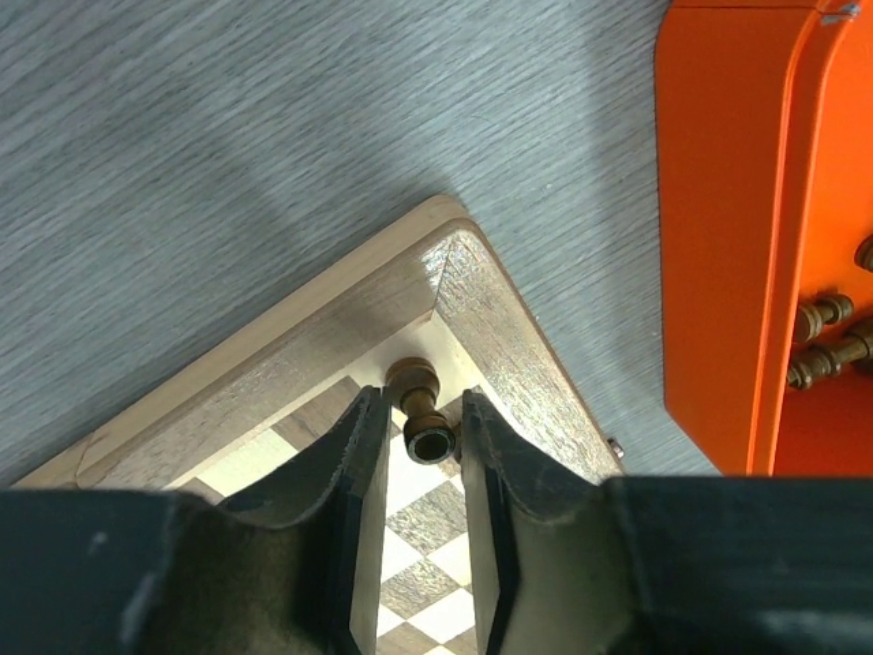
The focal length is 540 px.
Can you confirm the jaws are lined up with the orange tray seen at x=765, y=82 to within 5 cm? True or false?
False.
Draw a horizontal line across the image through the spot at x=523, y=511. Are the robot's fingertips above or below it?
Above.
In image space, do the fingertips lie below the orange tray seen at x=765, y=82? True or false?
True.
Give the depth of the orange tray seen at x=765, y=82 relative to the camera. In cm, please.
12 cm.
